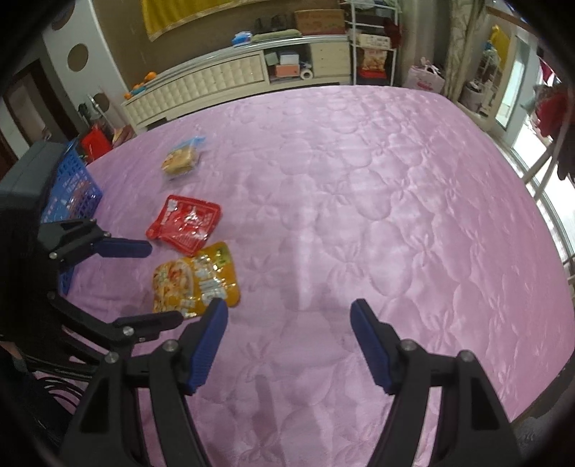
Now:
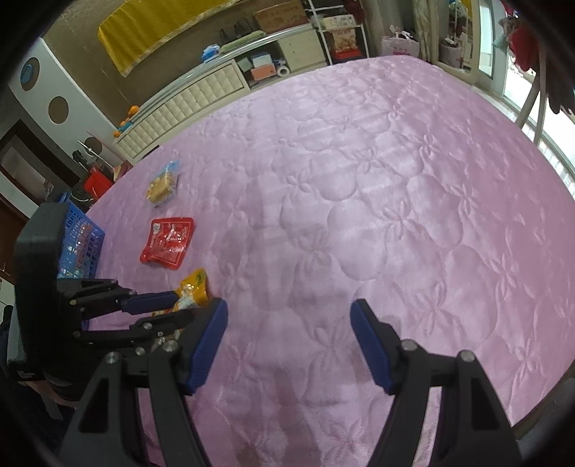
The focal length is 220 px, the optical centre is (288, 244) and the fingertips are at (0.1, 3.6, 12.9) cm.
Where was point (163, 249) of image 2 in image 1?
[178, 231]
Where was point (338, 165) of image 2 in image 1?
[374, 186]
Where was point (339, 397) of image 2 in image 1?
[357, 400]
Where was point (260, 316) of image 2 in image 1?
[287, 315]
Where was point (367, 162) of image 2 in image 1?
[401, 190]
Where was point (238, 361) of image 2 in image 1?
[257, 359]
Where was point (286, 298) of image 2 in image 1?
[316, 302]
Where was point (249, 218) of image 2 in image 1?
[282, 216]
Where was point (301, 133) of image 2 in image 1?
[339, 145]
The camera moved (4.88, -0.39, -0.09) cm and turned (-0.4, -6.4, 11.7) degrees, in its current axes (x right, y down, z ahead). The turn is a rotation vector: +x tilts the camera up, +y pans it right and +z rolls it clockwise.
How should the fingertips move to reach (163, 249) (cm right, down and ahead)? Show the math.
Same point in image 1: (178, 231)
Lens distortion: too large to triangulate
Depth by eye ≈ 22.6 cm
Right of the camera ≈ -14.5 cm
Down from the camera ≈ 0.6 cm
Offset = (right, down, depth) - fingertips = (-14.5, 0.6, 22.6) - (0.1, 3.6, 12.9) = (-14.6, -3.0, 9.7) cm
Would closing now pinch that exact spot? no
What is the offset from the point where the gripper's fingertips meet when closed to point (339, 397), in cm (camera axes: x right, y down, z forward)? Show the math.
Same point in image 1: (357, 400)
Lens distortion: too large to triangulate
Depth by eye ≈ 11.4 cm
Right of the camera ≈ 3.3 cm
Down from the camera ≈ 9.9 cm
Offset = (right, down, depth) - fingertips = (3.3, 9.9, 11.4) - (0.1, 3.6, 12.9) = (3.2, 6.3, -1.5) cm
Would closing now pinch that exact spot? no
